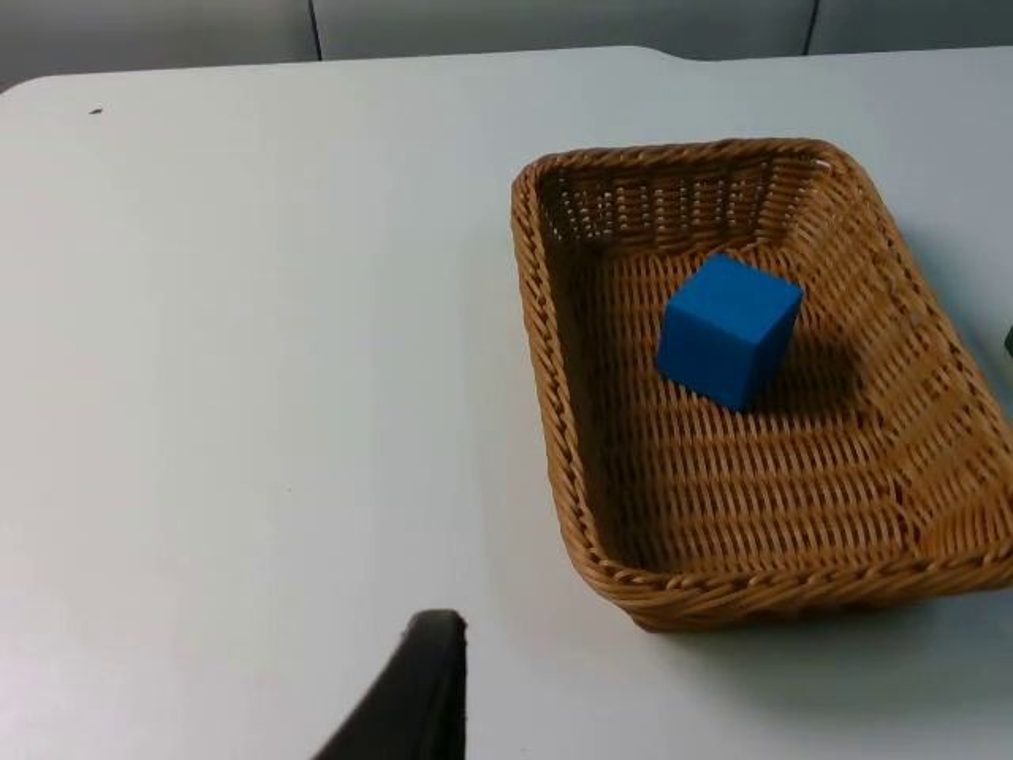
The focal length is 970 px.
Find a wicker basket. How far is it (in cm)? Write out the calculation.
Pixel: (860, 490)
Endpoints: (540, 403), (964, 349)
Size in pixels = √((964 - 540)² + (403 - 349)²) = 427 px
Physical size ≈ 19.7 cm
Depth = focal length × physical size / size in pixels = 970 × 19.7 / 427 = 44.8 cm
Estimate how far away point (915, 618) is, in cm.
43.7
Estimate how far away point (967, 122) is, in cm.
68.8
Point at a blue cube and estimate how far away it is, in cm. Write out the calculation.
Pixel: (730, 320)
Endpoints: (696, 390), (754, 269)
Size in pixels = √((754 - 696)² + (390 - 269)²) = 134 px
Physical size ≈ 6.8 cm
Depth = focal length × physical size / size in pixels = 970 × 6.8 / 134 = 49.2 cm
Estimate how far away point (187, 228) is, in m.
0.619
